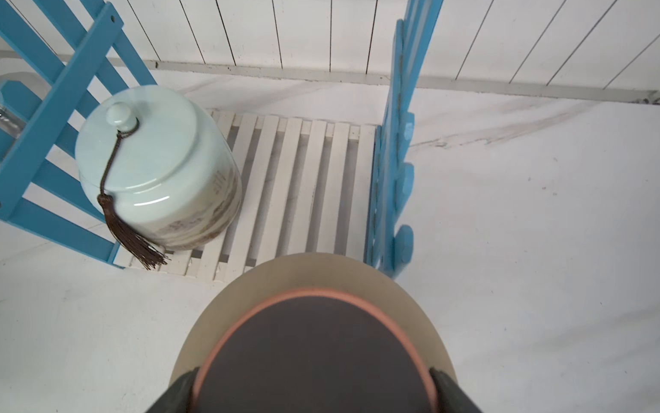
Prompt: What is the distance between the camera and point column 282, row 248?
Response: 323 mm

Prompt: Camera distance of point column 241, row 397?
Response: 75 mm

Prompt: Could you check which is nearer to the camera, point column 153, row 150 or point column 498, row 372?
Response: Point column 153, row 150

